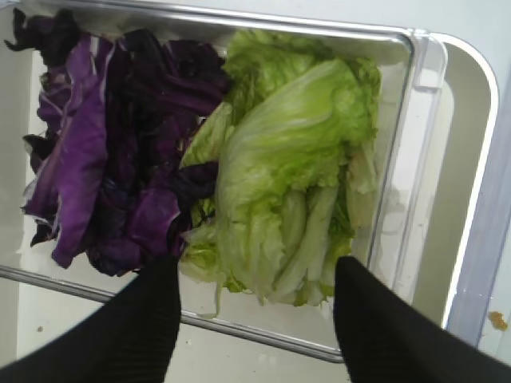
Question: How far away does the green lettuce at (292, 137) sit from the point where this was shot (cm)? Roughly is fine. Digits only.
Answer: 16

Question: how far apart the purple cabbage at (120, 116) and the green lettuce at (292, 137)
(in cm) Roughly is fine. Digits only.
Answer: 9

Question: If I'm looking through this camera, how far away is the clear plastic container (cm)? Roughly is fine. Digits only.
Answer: 15

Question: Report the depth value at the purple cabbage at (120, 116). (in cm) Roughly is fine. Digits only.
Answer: 19

